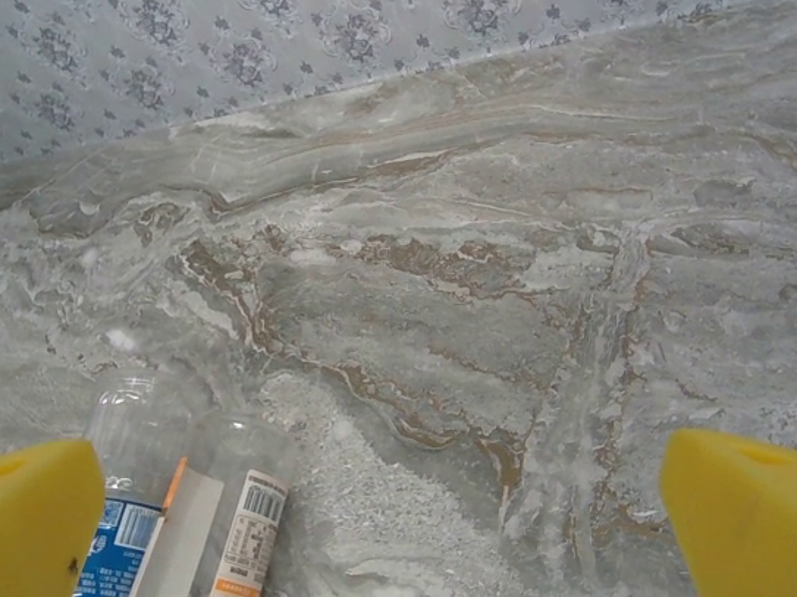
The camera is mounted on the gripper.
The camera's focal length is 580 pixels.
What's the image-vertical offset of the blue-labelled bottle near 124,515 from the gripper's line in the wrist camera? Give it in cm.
down by 16.9
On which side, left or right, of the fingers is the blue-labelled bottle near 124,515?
left
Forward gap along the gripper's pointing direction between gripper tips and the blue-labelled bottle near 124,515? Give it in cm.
12.8
